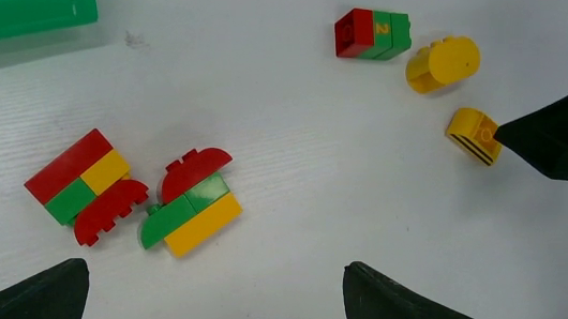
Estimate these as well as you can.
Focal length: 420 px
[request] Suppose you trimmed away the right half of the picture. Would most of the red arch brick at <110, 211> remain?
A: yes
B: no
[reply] A
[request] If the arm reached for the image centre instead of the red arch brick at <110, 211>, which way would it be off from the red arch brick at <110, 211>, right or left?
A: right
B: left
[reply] A
